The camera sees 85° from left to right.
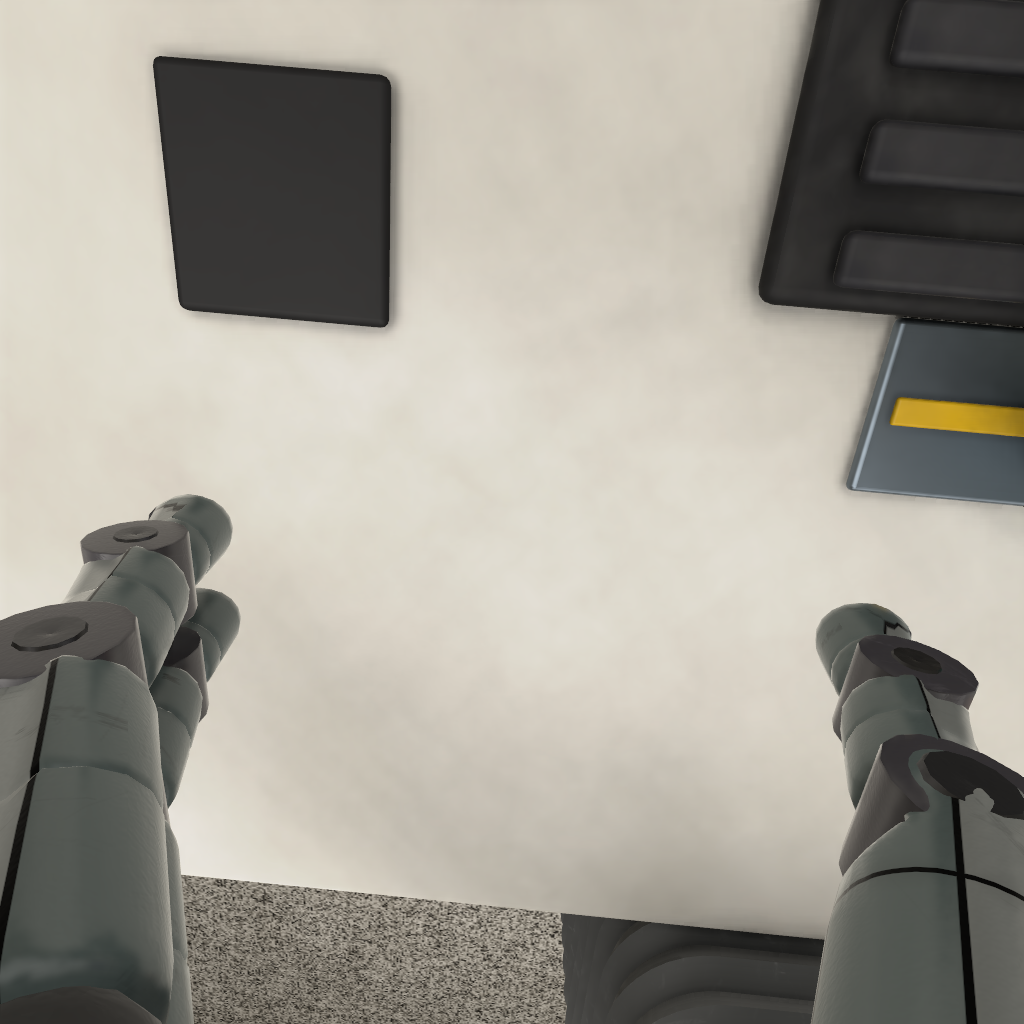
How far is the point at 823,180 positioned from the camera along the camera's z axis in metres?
0.270

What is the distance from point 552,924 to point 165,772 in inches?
72.77

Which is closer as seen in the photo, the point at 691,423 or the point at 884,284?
the point at 884,284

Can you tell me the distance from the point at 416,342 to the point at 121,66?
0.198 metres

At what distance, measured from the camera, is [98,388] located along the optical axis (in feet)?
1.112

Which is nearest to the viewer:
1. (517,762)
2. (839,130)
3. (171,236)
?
(839,130)

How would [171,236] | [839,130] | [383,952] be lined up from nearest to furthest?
[839,130] < [171,236] < [383,952]

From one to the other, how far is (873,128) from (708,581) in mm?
251

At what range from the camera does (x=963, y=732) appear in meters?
0.087

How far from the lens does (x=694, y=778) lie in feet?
1.375

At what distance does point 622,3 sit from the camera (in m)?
0.266

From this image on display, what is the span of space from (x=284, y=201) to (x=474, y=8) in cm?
13.2

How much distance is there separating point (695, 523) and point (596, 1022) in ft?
1.709

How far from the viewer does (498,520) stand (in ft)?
1.170

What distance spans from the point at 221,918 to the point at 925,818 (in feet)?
6.906

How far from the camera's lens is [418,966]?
163.1 centimetres

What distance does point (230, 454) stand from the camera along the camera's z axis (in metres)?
0.350

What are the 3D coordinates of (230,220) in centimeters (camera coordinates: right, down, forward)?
(-15.1, -15.6, 29.6)

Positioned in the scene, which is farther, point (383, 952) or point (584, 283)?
point (383, 952)

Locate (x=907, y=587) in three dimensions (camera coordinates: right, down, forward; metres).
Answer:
(0.258, 0.049, 0.360)

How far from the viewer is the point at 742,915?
464 mm

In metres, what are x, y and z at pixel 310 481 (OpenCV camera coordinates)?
(-0.129, -0.019, 0.353)

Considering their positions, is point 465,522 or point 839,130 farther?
point 465,522
